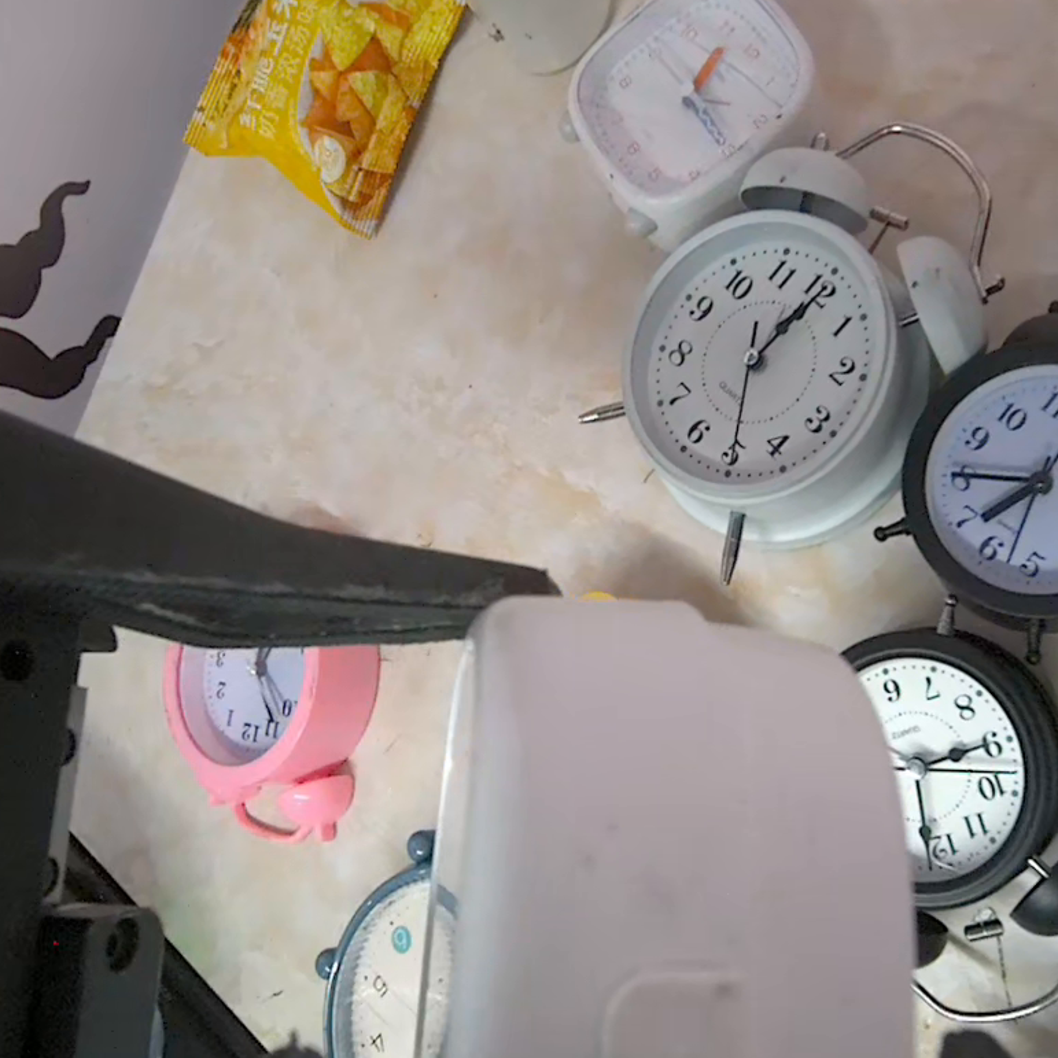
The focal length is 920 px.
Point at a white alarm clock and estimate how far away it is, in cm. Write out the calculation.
Position in the image: (695, 78)
Edge pixels: (603, 176), (790, 22)
Apparent size = sqrt((790 - 603)^2 + (176 - 22)^2) = 242 px
Actual size ≈ 9.3 cm
Distance from the camera = focal length * actual size / apparent size = 920 * 9.3 / 242 = 35.4 cm
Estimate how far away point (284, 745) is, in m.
0.421
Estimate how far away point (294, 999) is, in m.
0.449
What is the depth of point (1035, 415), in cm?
30.4
